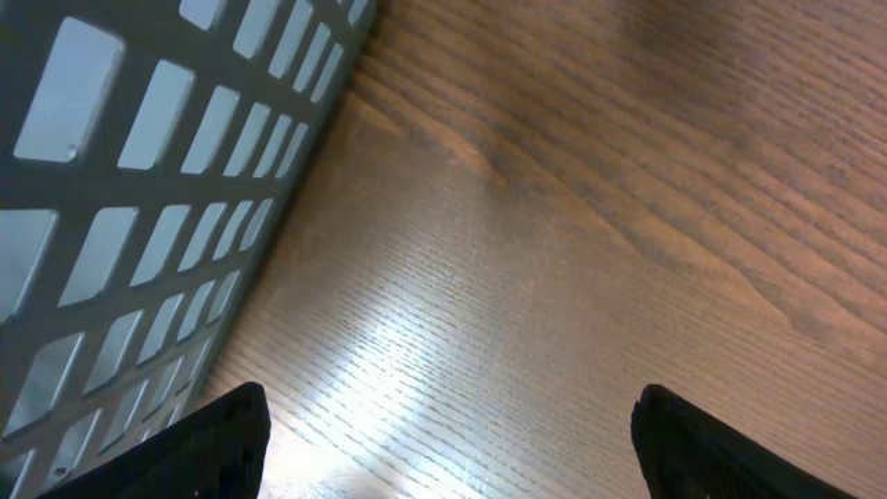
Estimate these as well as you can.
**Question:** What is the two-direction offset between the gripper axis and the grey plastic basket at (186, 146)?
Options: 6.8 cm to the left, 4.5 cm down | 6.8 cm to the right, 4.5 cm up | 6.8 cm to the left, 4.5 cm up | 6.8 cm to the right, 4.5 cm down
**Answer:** 6.8 cm to the left, 4.5 cm up

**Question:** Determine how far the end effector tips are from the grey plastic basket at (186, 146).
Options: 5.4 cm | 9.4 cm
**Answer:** 9.4 cm

